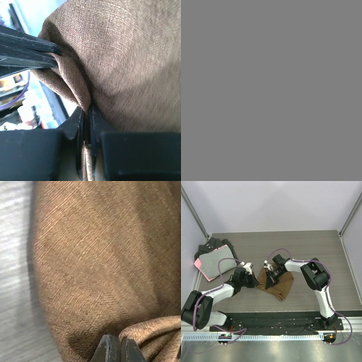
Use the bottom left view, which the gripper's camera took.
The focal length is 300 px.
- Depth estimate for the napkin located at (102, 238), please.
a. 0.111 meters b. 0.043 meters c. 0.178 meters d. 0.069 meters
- c. 0.178 meters
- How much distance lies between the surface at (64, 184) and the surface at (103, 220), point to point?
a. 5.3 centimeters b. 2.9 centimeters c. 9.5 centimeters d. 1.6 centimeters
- b. 2.9 centimeters
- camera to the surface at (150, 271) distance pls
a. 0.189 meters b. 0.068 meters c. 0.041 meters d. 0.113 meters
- a. 0.189 meters
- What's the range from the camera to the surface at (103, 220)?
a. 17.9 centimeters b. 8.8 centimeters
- a. 17.9 centimeters
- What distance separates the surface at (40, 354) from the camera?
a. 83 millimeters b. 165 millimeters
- b. 165 millimeters
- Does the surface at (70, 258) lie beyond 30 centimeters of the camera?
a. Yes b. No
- b. No
